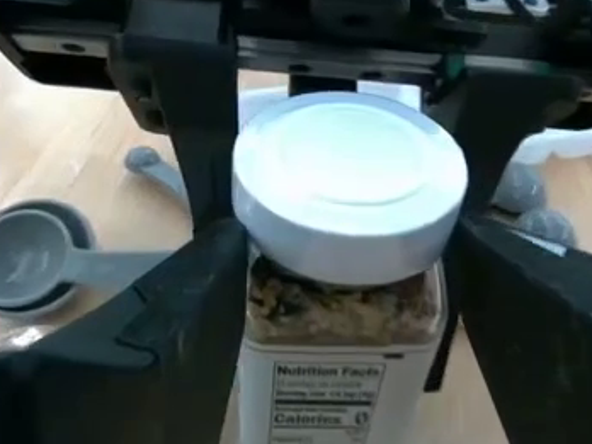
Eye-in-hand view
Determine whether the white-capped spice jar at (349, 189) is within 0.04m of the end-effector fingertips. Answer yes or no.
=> Yes
